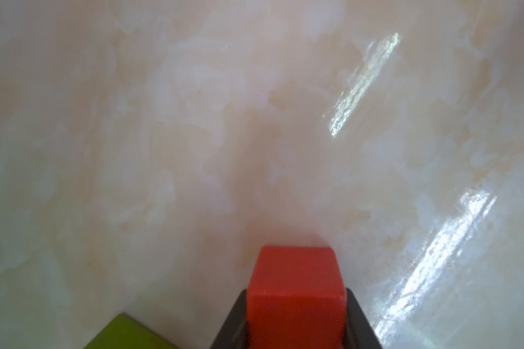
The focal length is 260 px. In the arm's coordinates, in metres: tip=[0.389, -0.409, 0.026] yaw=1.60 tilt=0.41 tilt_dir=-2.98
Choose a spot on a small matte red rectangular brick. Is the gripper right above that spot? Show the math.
Small matte red rectangular brick: at (294, 303)
Where the gripper would land: (295, 300)
Gap right in the image ≈ 0.000 m
Gap up in the image ≈ 0.011 m
Image right, in the arm's axes = (cos(yaw), sin(yaw)) = (cos(1.60), sin(1.60)) = (-0.029, 1.000)
Image up, in the arm's axes = (-sin(yaw), cos(yaw)) = (-1.000, -0.029)
Move = gap right × image right + gap up × image up = 0.000 × (-0.029, 1.000) + 0.011 × (-1.000, -0.029) = (-0.011, 0.000) m
Goal = tip + move = (0.389, -0.409) + (-0.011, 0.000) = (0.378, -0.409) m
Length of the move = √((-0.011)² + 0.000²) = 0.011 m
Lined up (within 0.02 m)? 0.011 < 0.02, so yes
